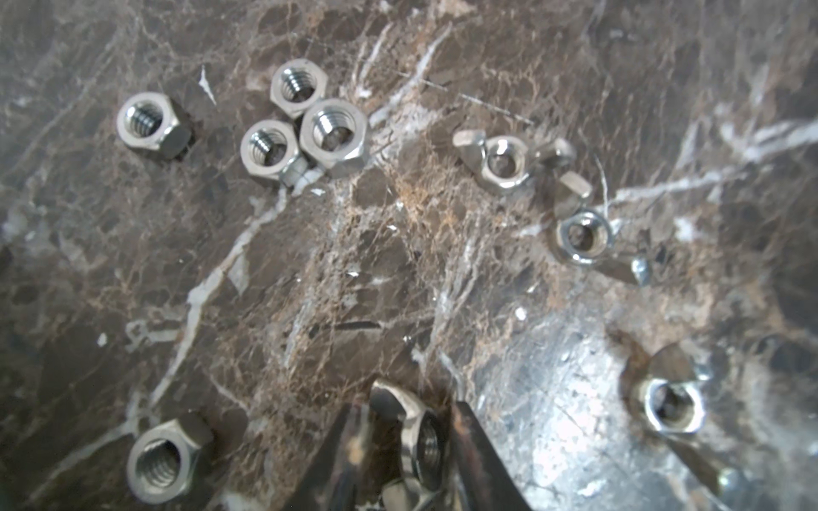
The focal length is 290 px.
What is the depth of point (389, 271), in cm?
10.7
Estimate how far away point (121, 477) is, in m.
0.100
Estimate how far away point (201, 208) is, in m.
0.114
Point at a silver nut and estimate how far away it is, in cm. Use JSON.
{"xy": [151, 123], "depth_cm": 11.4}
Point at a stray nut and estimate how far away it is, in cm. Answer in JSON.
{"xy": [328, 132], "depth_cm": 11.4}
